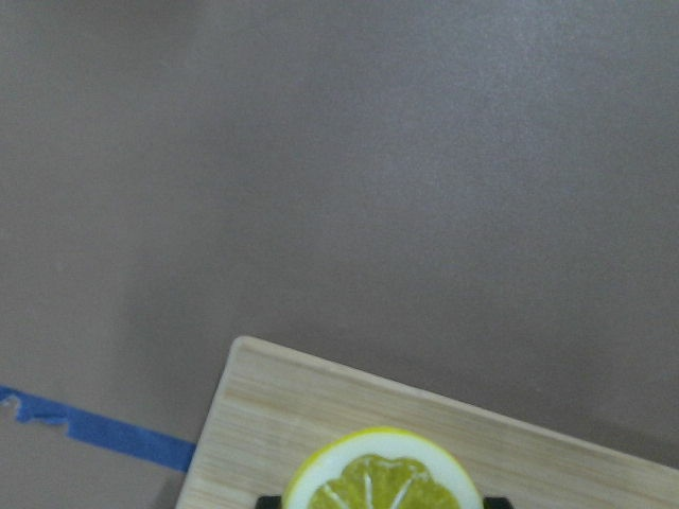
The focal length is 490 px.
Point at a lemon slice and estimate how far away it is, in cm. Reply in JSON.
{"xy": [378, 467], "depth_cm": 13.2}
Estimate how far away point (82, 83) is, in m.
0.198
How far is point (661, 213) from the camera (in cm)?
19.6
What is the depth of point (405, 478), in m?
0.131
